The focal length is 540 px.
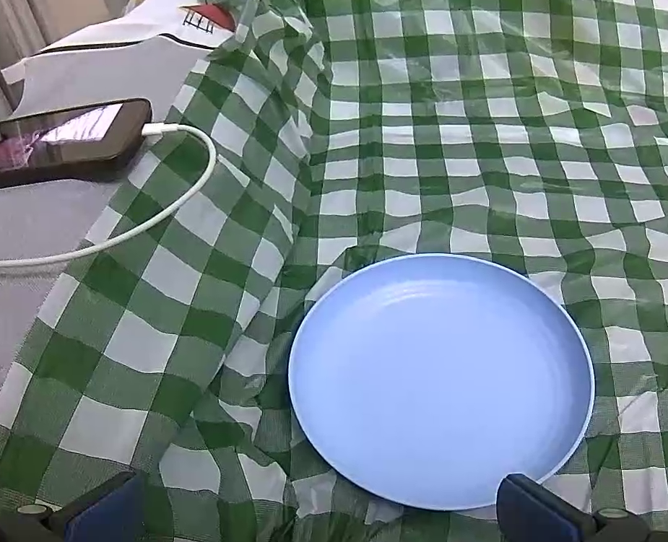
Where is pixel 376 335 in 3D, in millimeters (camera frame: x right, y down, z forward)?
(30, 45, 377)

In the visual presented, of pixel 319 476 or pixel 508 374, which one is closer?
pixel 319 476

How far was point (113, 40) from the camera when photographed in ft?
1.427

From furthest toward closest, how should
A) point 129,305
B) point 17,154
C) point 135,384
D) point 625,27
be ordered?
1. point 625,27
2. point 17,154
3. point 129,305
4. point 135,384

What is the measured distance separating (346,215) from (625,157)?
0.316 metres

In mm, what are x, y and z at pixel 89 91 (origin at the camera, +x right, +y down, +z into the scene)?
(-196, -153, 392)

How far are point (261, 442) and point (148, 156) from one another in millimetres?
201

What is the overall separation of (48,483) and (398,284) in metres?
0.283

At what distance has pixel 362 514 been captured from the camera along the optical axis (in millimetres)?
278

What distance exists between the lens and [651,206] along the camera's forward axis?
46.3cm

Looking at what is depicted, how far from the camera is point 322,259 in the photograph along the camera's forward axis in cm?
44.0

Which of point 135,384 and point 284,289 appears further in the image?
point 284,289

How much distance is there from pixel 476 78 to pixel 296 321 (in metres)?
0.400

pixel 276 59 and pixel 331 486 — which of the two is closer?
pixel 331 486

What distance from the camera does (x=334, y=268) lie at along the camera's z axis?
0.422 m

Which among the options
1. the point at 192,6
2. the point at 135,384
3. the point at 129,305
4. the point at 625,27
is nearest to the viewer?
the point at 135,384

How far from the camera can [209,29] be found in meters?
0.476

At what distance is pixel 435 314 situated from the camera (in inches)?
15.23

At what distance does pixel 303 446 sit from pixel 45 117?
0.294 m

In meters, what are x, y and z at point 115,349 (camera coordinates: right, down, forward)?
(-0.110, 0.037, 0.254)

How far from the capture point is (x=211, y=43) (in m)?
0.462

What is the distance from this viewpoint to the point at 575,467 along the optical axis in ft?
0.983

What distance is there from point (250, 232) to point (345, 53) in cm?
34.6
